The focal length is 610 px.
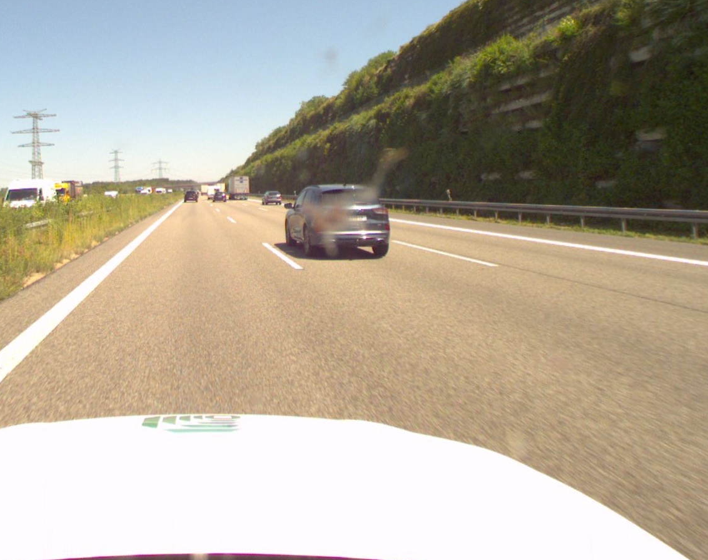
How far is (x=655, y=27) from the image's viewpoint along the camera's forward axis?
83.3 feet

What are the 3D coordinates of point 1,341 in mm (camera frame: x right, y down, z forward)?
(-3584, 687, 5668)

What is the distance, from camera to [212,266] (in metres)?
12.0

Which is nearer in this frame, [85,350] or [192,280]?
[85,350]

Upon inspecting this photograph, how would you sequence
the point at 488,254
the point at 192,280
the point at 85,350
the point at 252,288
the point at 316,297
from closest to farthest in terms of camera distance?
the point at 85,350
the point at 316,297
the point at 252,288
the point at 192,280
the point at 488,254

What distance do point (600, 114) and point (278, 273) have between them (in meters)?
20.8

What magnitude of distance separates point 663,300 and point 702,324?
162 centimetres

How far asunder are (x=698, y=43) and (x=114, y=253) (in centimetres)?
2064

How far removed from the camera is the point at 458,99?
41.0 metres

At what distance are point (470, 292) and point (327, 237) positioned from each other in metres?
3.84

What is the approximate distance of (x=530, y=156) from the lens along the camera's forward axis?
106 ft

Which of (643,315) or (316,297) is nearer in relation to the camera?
(643,315)

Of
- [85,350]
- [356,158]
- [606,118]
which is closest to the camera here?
[85,350]

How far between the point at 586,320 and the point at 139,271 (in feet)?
23.7

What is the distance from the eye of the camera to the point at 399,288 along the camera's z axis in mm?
9772

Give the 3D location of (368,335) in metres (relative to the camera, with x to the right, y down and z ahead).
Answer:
(0.07, 0.55, 6.81)

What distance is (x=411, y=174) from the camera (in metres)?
48.2

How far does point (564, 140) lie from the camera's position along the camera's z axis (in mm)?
29695

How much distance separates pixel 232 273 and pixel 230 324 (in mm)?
4186

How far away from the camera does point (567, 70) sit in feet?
98.7

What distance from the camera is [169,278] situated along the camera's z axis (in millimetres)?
10270

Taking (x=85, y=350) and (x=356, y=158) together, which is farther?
(x=356, y=158)

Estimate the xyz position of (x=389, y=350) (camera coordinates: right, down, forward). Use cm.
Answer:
(24, 63, 618)
